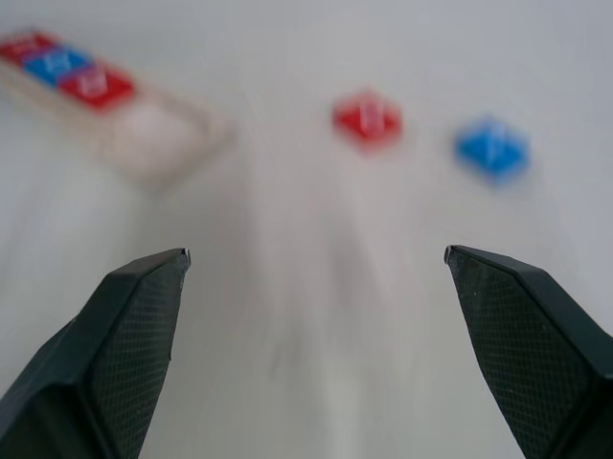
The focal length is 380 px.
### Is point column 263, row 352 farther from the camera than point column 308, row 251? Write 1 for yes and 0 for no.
0

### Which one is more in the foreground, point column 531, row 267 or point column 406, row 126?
Point column 531, row 267

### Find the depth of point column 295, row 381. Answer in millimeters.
Approximately 150 mm

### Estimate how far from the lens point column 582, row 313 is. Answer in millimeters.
Approximately 65 mm

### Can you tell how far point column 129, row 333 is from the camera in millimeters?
Approximately 67 mm

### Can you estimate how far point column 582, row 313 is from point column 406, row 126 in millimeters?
Approximately 204 mm

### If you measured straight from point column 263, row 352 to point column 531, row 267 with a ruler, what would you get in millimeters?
Approximately 110 mm

